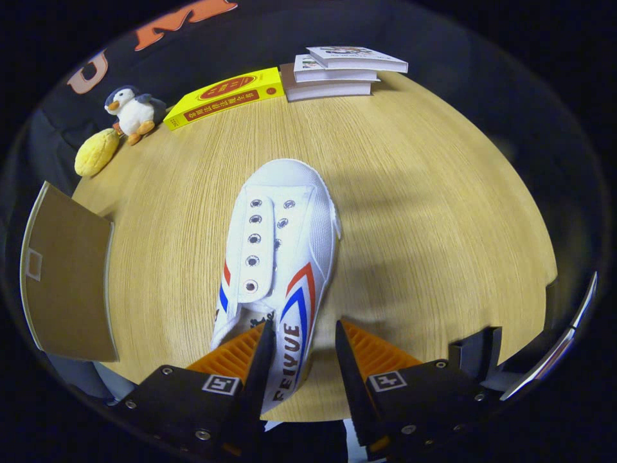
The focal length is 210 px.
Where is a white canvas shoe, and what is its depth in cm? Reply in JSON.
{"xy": [280, 238], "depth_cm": 14.5}
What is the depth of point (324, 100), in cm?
29.1
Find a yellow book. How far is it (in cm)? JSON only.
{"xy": [225, 96], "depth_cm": 30.2}
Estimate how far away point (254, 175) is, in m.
0.176
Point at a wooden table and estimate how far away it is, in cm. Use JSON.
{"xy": [427, 212], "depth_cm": 18.4}
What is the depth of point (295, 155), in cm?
24.3
